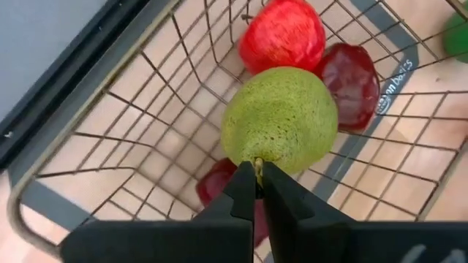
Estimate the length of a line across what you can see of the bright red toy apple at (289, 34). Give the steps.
Real span: about 7.6 cm
Edges: (240, 39), (324, 32)
Apparent span = sqrt((324 - 240)^2 + (39 - 32)^2) = 84 px
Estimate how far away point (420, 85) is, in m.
0.31
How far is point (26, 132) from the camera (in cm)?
21.3
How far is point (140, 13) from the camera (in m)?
0.24
